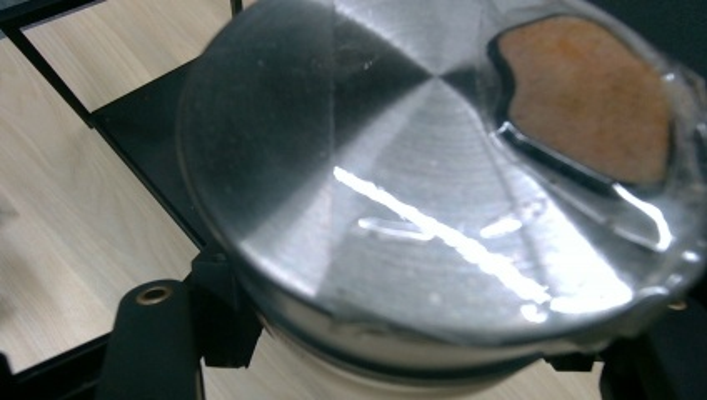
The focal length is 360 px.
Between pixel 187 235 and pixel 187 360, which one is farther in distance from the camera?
pixel 187 235

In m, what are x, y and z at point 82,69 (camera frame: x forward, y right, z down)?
(0.386, -0.290, -0.141)

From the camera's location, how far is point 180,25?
0.43 m

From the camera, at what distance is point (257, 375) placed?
32.4cm

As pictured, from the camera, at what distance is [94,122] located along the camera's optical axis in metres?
0.36

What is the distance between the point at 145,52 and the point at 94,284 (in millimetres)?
259

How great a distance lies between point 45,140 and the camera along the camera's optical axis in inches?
13.89

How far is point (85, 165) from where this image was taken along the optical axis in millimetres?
352

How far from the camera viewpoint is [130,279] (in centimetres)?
32.8

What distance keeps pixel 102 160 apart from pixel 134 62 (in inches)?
4.86

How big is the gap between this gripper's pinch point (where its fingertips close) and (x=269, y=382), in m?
0.28

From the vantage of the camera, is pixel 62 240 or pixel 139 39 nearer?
pixel 62 240

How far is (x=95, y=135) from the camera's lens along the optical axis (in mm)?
363

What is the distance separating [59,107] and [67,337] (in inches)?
8.98

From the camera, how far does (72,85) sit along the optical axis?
1.240ft

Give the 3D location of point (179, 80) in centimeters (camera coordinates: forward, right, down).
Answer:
(39.6, -19.0, -13.1)

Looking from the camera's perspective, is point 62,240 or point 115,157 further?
point 115,157

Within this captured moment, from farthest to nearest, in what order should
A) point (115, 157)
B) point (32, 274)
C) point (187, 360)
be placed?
point (115, 157) > point (32, 274) > point (187, 360)

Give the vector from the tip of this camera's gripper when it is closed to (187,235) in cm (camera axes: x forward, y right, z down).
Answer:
(23.1, -16.6, 2.8)

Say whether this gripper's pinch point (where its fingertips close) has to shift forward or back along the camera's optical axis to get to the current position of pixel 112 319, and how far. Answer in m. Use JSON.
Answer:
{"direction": "forward", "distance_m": 0.201}

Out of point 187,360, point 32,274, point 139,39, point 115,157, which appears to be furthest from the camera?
point 139,39

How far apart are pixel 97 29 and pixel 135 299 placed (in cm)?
46.9

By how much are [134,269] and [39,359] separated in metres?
0.09

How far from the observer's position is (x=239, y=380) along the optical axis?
31.9 cm

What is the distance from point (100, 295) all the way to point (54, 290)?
0.04 meters

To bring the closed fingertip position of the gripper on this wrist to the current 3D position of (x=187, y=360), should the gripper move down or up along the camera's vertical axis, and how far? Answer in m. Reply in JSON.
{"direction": "down", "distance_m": 0.019}

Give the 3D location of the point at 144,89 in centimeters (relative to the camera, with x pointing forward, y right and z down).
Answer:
(38.3, -22.2, -11.8)
